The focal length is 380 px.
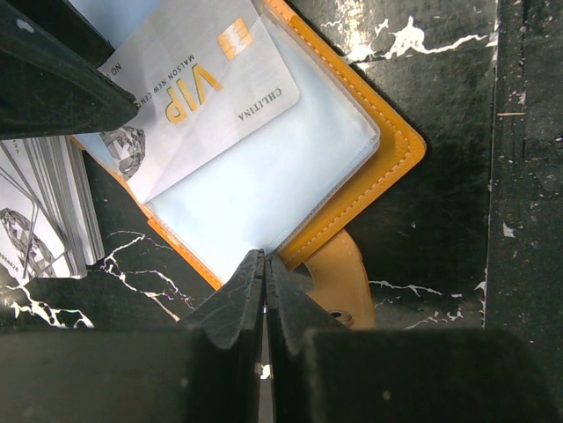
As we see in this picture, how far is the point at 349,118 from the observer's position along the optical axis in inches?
4.61

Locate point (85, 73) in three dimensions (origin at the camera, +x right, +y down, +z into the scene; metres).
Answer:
(-0.056, -0.040, 0.107)

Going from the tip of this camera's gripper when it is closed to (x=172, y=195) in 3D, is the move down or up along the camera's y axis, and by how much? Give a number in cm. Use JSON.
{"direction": "up", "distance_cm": 2.6}

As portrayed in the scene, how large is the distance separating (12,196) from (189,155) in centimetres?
10.1

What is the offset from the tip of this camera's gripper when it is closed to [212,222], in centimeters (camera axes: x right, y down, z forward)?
(-2.1, -1.5, 0.3)

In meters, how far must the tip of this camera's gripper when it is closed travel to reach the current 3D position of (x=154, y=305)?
0.077

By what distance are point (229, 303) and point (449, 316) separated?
8.4cm

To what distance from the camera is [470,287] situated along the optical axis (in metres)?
0.127

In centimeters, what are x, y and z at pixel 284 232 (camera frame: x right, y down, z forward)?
(0.1, 0.8, 14.0)

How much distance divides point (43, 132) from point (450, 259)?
0.137 m

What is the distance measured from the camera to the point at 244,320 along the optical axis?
80 mm

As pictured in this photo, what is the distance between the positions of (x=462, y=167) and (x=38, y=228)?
0.185 m

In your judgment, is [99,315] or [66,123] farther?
[99,315]

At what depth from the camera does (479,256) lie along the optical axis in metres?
0.123

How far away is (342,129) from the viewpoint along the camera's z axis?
0.389ft

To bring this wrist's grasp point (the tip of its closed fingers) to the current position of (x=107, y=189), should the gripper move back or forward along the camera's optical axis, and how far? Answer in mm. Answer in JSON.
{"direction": "forward", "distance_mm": 31}

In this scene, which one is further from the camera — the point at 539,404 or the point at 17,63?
the point at 17,63

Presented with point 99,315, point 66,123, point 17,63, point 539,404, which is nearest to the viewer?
point 539,404

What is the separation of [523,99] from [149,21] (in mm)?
127

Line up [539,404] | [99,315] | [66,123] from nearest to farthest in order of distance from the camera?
[539,404], [66,123], [99,315]

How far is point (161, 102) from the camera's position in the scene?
13.9cm

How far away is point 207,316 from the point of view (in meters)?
0.082

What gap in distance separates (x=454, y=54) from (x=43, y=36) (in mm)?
112

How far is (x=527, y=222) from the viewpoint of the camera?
0.411 feet

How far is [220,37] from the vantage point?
0.124m

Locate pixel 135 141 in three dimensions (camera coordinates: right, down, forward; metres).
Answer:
(-0.058, -0.028, 0.149)

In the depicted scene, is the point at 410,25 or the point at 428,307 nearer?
the point at 410,25
